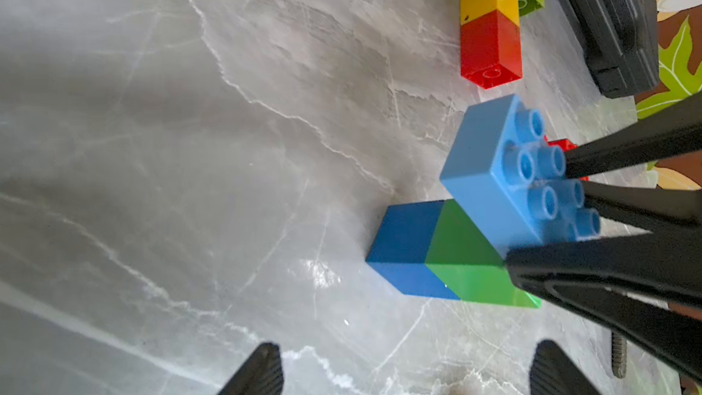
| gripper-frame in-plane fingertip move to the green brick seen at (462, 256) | 2 cm to the right and 2 cm down |
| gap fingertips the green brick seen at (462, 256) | 7 cm |
